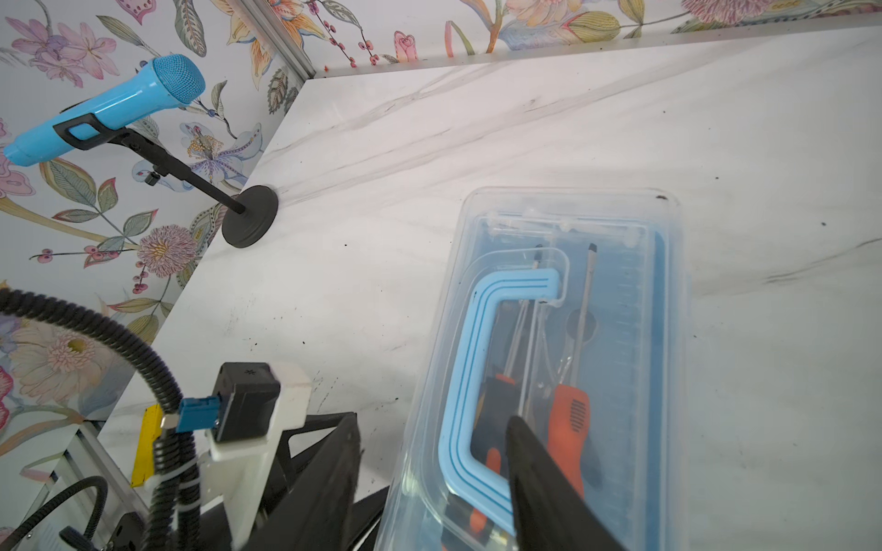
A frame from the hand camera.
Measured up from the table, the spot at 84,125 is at 8.8 in.
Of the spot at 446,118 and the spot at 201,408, the spot at 446,118 is lower.
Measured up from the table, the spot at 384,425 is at 0.0 in.
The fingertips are 8.5 in off the table.
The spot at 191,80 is 7.8 in above the table.
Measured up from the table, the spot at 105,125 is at 8.4 in.
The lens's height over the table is 12.4 in.
